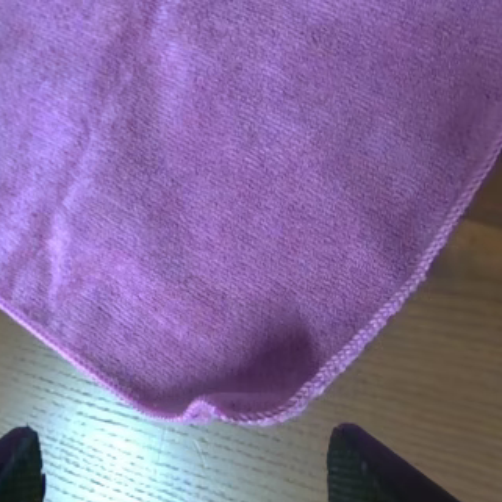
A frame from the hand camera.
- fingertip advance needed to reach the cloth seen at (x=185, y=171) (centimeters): 14.6
